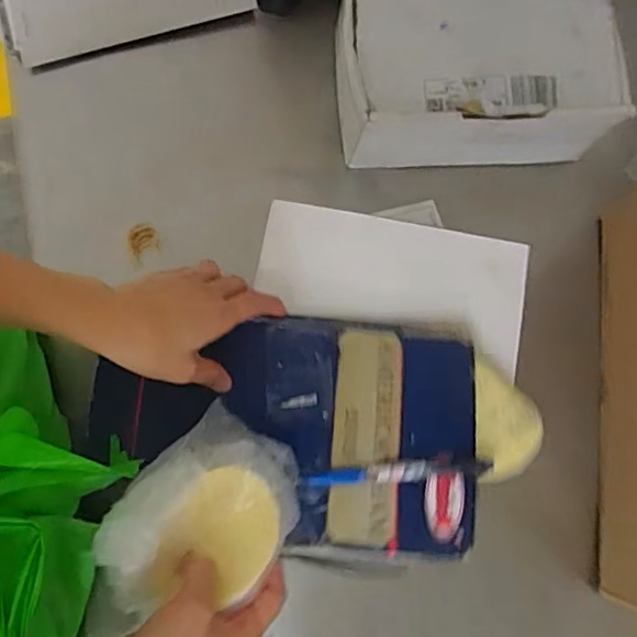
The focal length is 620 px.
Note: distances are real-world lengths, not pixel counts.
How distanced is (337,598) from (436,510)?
0.10 metres

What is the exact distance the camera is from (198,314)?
1.296ft

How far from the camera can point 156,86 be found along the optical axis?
0.54 meters

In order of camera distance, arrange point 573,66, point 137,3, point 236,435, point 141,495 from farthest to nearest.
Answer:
point 137,3
point 573,66
point 236,435
point 141,495

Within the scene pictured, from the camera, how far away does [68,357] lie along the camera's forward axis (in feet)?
1.64

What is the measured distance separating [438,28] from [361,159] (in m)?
0.12

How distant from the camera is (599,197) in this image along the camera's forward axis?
0.52 meters

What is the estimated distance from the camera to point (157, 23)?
0.52 meters

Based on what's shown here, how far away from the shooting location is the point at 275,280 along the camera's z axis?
51.9 centimetres

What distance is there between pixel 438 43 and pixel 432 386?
0.25 meters

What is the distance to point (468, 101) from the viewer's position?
43.8 centimetres

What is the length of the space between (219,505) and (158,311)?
0.426ft

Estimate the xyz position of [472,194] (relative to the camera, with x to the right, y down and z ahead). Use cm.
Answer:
(13.3, -10.7, 53.9)

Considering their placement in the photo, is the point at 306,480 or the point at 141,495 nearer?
the point at 141,495

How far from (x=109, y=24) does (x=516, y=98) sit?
351 mm

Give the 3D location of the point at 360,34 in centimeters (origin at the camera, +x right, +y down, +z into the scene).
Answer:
(3.2, -21.6, 46.0)

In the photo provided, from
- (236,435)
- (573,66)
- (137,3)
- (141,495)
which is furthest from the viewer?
(137,3)

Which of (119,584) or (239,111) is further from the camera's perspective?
(239,111)

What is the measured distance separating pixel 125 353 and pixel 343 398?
164mm

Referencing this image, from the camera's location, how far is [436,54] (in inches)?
17.93

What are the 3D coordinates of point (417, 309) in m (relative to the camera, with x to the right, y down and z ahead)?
(0.082, -0.008, 0.522)

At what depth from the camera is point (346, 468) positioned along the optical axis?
445 mm

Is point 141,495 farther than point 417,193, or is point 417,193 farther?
point 417,193
